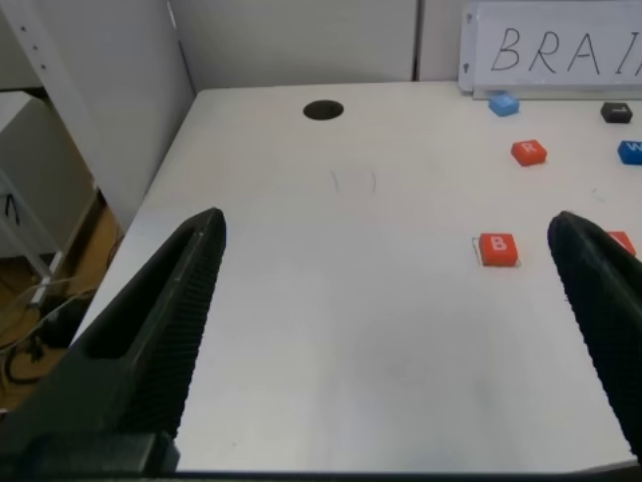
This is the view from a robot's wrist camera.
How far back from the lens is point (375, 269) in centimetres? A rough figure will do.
41 centimeters
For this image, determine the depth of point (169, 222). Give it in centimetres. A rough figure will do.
48 centimeters
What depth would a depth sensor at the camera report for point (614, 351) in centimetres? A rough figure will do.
9 centimeters
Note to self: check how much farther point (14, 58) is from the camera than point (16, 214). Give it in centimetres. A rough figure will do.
100 centimeters
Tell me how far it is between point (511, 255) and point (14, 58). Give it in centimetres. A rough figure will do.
273 centimeters
